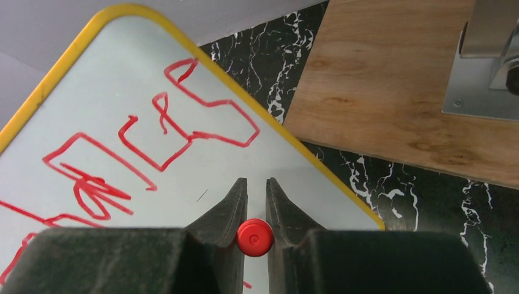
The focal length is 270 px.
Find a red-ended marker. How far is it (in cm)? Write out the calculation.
Pixel: (254, 234)
Endpoints: (255, 218), (255, 256)
Span in the image = 256 - 218 = 38 px
Real span ~ 1.2 cm
Distance from the camera = focal length * real span / span in the image = 270 * 1.2 / 38 = 8.5 cm
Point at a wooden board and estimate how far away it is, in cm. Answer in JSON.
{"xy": [366, 105], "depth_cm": 31.0}
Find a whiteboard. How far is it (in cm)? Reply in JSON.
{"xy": [138, 131], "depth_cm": 15.6}
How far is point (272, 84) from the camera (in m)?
0.402
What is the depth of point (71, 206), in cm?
16.0
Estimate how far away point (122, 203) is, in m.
0.168
